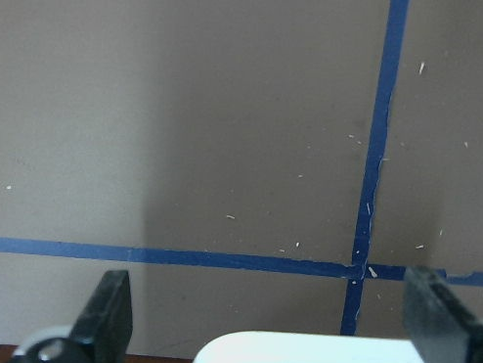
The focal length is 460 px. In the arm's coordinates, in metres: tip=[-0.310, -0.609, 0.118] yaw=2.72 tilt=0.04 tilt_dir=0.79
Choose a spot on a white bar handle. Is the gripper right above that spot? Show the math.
White bar handle: pixel (305, 360)
Where the gripper would land: (260, 181)
Error right in the picture ≈ 0.013 m
Error up in the picture ≈ -0.026 m
Picture right, in the arm's axes = (cos(yaw), sin(yaw)) = (cos(2.72), sin(2.72)) = (-0.912, 0.409)
Picture up, in the arm's axes = (-sin(yaw), cos(yaw)) = (-0.409, -0.912)
Move = error right × picture right + error up × picture up = 0.013 × (-0.912, 0.409) + (-0.026) × (-0.409, -0.912) = (-0.001, 0.029) m
New position = tip + move = (-0.310, -0.609) + (-0.001, 0.029) = (-0.311, -0.580) m
Distance to move = √((-0.001)² + 0.029²) = 0.029 m
Lined up (within 0.02 m)? 0.029 ≥ 0.02, so no
